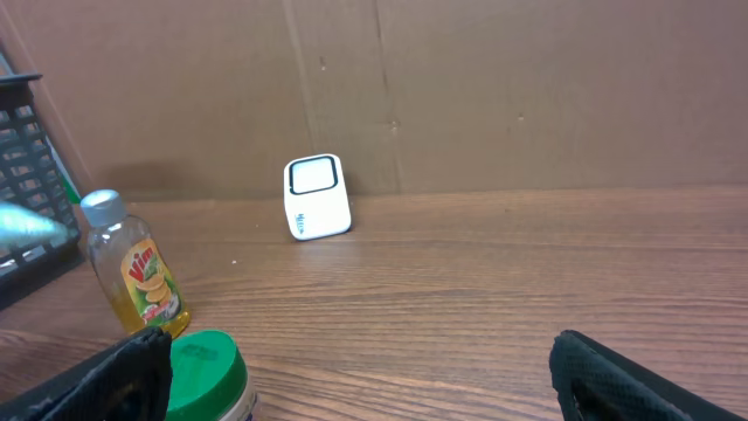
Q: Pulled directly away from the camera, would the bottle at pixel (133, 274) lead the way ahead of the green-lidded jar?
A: Yes.
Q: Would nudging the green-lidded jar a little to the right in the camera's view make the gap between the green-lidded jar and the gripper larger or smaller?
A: Smaller.
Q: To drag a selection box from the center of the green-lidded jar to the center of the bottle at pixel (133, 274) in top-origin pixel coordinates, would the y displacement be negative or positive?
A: Negative.
